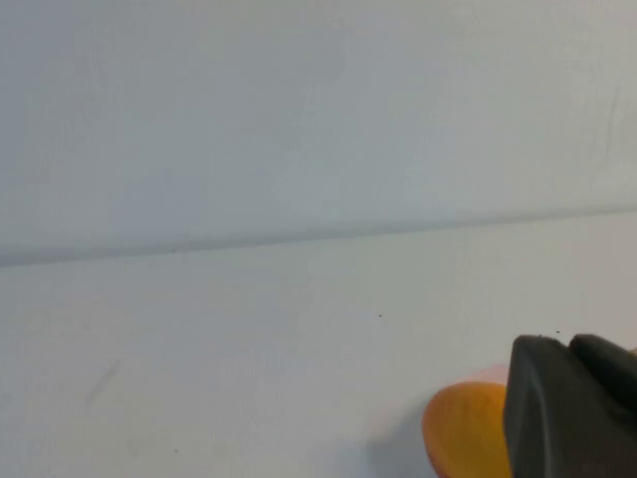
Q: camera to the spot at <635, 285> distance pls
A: about 60.6 centimeters
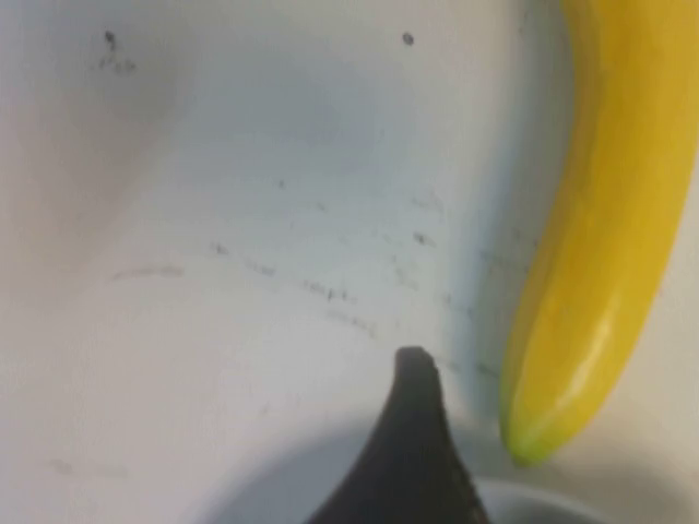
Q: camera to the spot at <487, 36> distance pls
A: about 22.7 centimeters
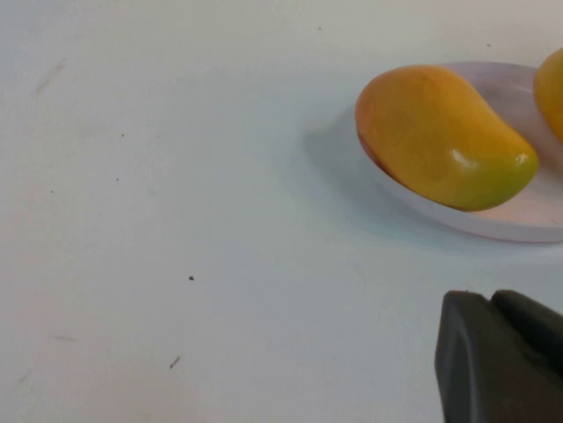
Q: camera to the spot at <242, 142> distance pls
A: about 37.5 centimeters
